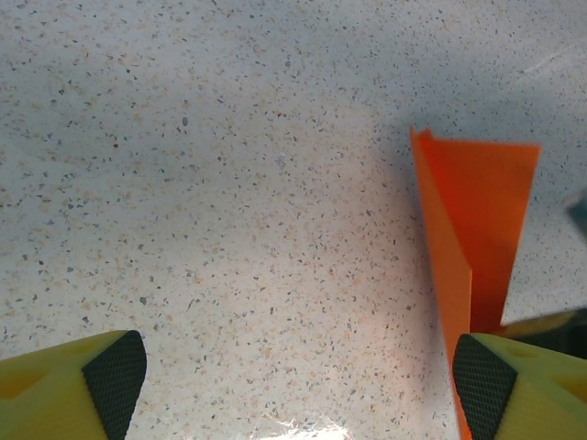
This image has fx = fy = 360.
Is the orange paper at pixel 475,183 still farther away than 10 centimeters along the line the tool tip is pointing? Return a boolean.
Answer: true
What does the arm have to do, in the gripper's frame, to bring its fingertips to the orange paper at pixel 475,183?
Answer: right 128 millimeters, then down 21 millimeters, then forward 176 millimeters
